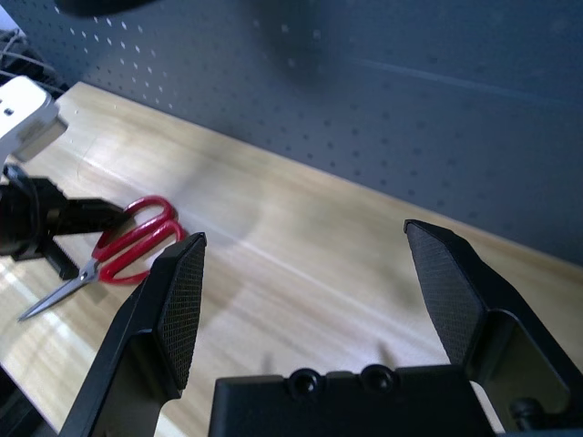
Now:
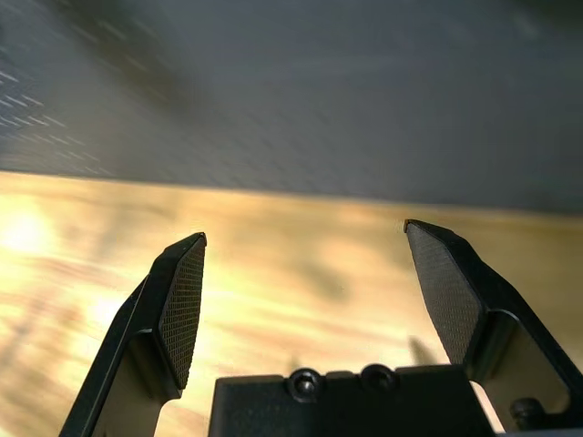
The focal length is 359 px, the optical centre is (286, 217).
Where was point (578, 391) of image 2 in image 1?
on the gripper
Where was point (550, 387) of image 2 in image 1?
on the gripper
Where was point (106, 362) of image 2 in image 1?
on the gripper
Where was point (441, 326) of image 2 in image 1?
on the gripper
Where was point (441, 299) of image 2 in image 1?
on the gripper
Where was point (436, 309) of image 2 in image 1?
on the gripper
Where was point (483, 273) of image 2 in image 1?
on the gripper
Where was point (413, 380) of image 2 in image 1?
on the gripper
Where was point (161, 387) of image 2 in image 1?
on the gripper
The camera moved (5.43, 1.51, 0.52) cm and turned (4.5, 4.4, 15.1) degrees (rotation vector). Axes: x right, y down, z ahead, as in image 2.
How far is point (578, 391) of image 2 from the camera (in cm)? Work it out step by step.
Match in image 1: it moves with the camera, so can't triangulate
Estimated depth ≈ 6.0 cm
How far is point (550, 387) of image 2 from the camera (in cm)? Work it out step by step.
Match in image 1: it moves with the camera, so can't triangulate
Estimated depth ≈ 6.5 cm
